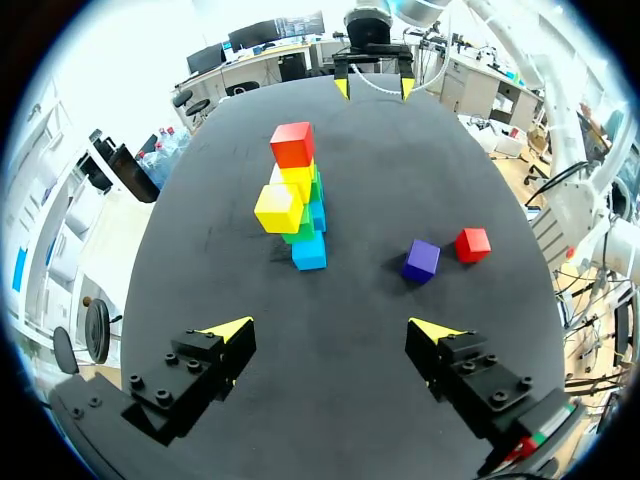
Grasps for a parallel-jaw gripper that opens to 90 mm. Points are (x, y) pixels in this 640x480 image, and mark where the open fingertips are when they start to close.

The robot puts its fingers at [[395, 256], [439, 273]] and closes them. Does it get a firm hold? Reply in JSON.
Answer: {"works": true}

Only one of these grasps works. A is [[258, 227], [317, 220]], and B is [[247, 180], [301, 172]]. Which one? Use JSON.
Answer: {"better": "A", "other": "finger_hits_object"}

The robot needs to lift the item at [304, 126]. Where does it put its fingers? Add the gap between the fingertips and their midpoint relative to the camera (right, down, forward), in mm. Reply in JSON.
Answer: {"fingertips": [[255, 175], [329, 172]], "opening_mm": 69, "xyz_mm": [-34, -63, 175]}

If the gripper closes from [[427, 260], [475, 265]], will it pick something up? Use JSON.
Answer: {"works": false, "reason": "finger_hits_object"}

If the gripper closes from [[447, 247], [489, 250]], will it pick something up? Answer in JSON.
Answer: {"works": true}

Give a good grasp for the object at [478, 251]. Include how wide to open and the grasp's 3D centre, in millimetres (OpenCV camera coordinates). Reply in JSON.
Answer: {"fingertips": [[462, 223], [478, 278]], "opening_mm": 75, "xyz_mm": [168, 6, 211]}

